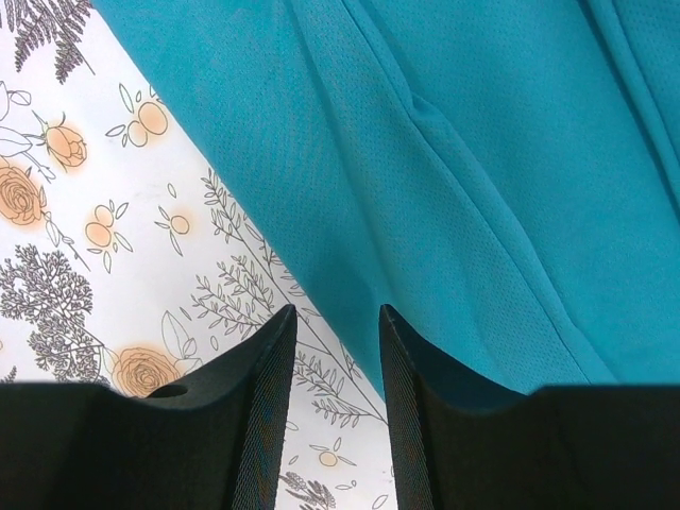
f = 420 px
Question: Current distance from fingertips to the cloth at pixel column 457, row 162? No need to be exact. Spell it out.
Answer: Three inches

